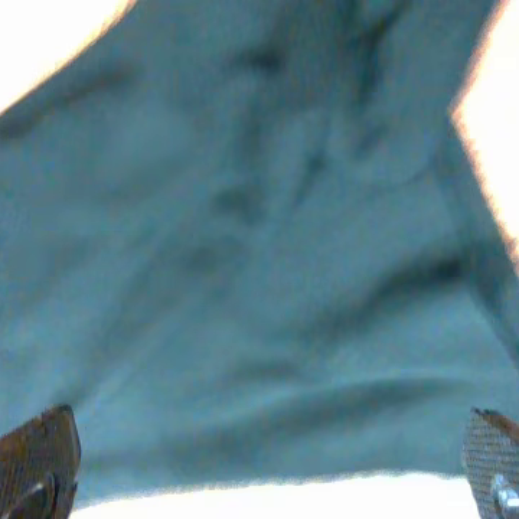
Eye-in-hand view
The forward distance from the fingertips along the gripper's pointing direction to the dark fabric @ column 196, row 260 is one hundred forty-one millimetres.
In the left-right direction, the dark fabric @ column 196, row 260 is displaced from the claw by forty-three millimetres to the left.
